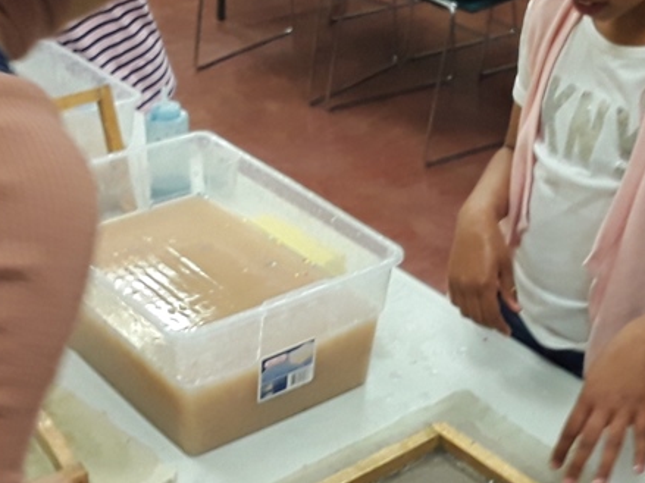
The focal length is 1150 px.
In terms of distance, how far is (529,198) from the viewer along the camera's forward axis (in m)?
1.34

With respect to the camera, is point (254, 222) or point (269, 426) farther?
point (254, 222)

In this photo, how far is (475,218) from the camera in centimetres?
130

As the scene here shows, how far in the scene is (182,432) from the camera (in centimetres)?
109

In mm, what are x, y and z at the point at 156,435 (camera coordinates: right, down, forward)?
(-161, 188, 1110)

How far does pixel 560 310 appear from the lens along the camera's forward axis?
4.44 feet

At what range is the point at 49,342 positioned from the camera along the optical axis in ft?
1.87

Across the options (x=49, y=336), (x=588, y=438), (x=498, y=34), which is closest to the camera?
(x=49, y=336)

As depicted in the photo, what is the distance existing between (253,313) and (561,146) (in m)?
0.44

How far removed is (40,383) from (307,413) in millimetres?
598

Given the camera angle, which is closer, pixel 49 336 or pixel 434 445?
pixel 49 336

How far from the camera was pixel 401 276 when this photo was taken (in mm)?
1403

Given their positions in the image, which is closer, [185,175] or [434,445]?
[434,445]

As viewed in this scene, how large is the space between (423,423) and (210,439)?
0.21 metres

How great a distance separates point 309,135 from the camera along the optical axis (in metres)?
3.72

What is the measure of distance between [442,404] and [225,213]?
0.36 m

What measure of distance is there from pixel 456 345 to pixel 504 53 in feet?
11.0

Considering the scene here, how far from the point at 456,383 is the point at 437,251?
1.84 metres

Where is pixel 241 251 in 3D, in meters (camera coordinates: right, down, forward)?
(-0.09, 0.01, 1.26)

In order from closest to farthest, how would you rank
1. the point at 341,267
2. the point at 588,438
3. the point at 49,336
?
the point at 49,336, the point at 588,438, the point at 341,267

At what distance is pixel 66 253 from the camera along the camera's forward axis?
1.87ft

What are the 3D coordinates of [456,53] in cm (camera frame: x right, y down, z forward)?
(51, -72, 442)

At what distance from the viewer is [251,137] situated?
3.67 meters
